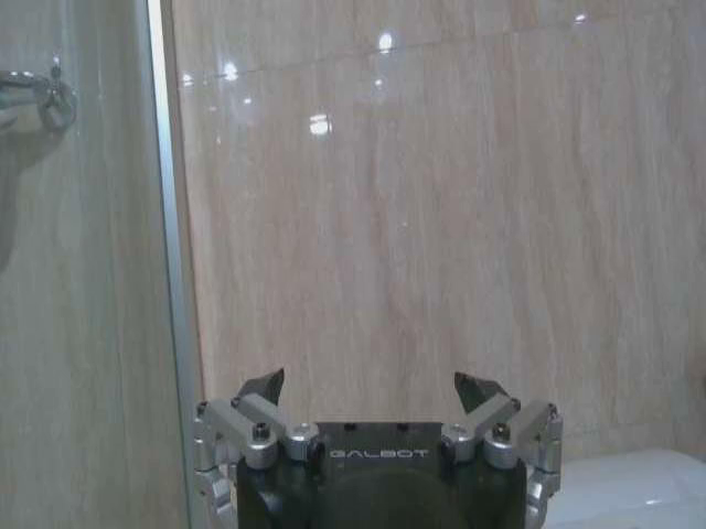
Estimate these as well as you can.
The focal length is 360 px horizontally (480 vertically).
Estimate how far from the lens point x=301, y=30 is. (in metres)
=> From the lens, point x=301, y=30 is about 0.676 metres away.
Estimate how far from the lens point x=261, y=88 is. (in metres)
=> From the lens, point x=261, y=88 is about 0.670 metres away.
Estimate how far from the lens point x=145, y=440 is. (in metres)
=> From the lens, point x=145, y=440 is about 0.543 metres away.
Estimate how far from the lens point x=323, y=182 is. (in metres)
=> From the lens, point x=323, y=182 is about 0.661 metres away.
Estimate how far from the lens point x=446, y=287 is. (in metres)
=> From the lens, point x=446, y=287 is about 0.660 metres away.
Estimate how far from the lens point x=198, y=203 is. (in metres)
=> From the lens, point x=198, y=203 is about 0.652 metres away.
